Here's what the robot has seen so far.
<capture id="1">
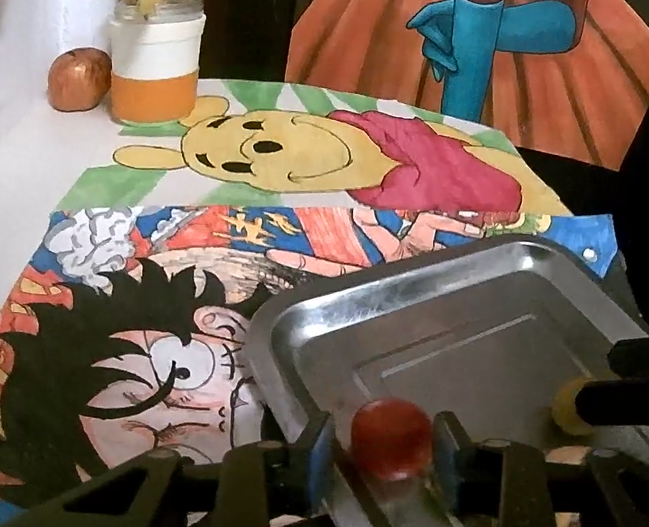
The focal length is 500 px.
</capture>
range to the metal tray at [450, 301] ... 25.5 centimetres
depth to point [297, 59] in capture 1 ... 66.9 centimetres
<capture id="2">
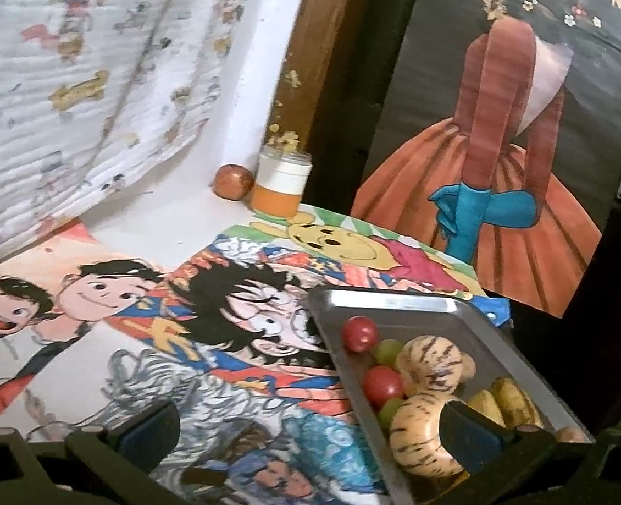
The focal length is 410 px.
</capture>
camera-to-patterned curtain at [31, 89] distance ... 24.0 centimetres
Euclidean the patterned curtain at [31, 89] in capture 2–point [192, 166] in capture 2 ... 38.1 centimetres
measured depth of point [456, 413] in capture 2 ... 11.8 centimetres
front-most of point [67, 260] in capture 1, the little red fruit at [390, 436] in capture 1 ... The little red fruit at [390, 436] in capture 1
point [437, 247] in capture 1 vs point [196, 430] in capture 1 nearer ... Point [196, 430] in capture 1
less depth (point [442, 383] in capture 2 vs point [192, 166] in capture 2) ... Point [442, 383] in capture 2
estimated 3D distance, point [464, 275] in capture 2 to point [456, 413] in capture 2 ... 55.6 centimetres
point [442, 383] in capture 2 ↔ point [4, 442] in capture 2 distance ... 26.1 centimetres
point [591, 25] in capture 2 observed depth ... 67.4 centimetres
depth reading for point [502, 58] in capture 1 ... 65.2 centimetres
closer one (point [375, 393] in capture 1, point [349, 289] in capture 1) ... Point [375, 393] in capture 1
